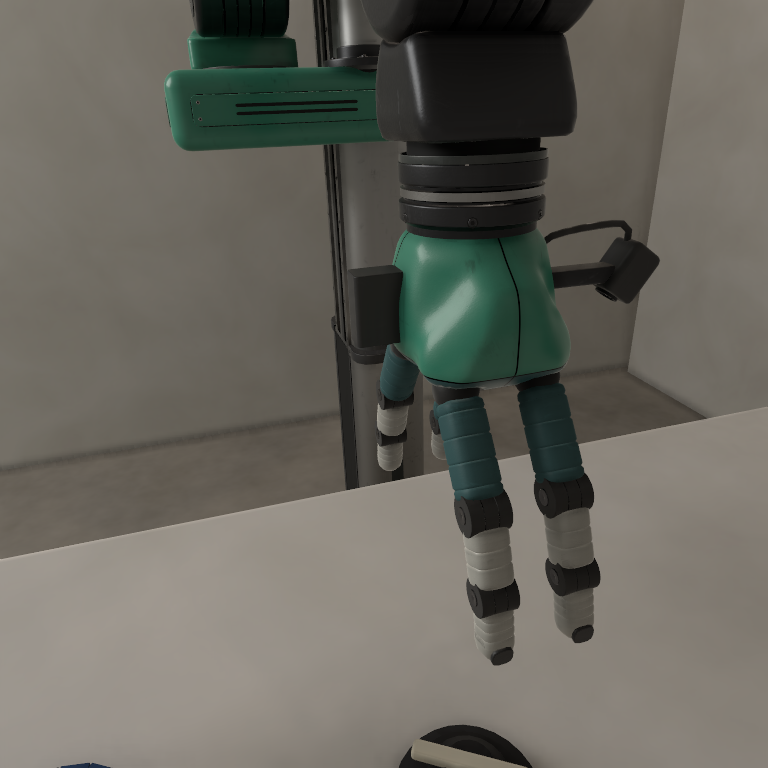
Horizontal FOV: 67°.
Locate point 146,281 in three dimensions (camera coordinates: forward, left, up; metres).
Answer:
(1.924, 0.788, 0.340)

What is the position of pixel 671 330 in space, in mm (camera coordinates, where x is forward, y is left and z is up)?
(2305, -1142, 213)

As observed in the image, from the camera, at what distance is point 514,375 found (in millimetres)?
225

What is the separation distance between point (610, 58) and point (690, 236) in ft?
2.296

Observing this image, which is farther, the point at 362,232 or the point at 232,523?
the point at 362,232

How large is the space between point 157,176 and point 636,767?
6.315 feet

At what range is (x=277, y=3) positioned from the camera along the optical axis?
70.8 centimetres

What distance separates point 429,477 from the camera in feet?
1.757

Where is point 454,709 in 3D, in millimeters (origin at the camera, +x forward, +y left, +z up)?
(327, -40, -183)

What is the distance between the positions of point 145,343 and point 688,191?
2020 mm

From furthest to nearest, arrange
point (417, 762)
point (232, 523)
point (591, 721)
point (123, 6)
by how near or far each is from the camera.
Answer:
1. point (123, 6)
2. point (232, 523)
3. point (591, 721)
4. point (417, 762)

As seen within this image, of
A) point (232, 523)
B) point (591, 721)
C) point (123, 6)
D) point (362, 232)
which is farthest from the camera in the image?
point (123, 6)

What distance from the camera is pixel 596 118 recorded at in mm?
2141

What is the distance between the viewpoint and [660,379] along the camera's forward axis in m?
2.406

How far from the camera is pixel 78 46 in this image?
5.337 feet

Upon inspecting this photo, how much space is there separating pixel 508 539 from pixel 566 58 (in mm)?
180

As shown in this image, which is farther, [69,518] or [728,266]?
[728,266]

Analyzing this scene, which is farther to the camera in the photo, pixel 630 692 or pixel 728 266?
pixel 728 266

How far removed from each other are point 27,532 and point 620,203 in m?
2.385

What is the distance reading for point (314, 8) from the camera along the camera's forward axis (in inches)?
31.25

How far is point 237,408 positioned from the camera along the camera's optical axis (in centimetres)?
219.5

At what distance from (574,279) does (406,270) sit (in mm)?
80

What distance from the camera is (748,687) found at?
1.092 ft
